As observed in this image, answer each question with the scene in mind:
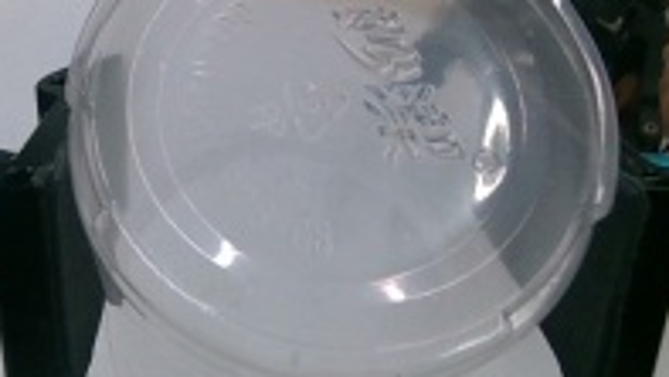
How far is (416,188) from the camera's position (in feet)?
0.291

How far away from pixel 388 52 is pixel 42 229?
4.7cm

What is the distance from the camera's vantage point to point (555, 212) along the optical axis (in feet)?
0.288

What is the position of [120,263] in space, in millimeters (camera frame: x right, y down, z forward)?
(-23, 8, 79)

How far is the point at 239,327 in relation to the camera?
80 millimetres

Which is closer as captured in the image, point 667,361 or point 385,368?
point 385,368

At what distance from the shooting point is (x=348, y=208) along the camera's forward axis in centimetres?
8.7

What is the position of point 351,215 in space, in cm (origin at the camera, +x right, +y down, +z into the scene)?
(0.2, 0.3, 8.7)

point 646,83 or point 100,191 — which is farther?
point 646,83

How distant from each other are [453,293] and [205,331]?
0.027 meters

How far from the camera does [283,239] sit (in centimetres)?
8.5

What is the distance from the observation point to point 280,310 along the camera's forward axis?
3.20 inches

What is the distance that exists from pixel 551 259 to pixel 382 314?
20 mm

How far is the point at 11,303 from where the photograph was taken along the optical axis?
0.081 metres

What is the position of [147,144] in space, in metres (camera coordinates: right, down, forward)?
(-0.022, -0.005, 0.084)

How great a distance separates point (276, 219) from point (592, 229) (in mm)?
36

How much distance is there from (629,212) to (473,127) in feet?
0.063

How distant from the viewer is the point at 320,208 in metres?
0.087

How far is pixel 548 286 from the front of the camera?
0.086 metres

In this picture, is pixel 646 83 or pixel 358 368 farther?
pixel 646 83

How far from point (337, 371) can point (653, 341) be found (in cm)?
3.9
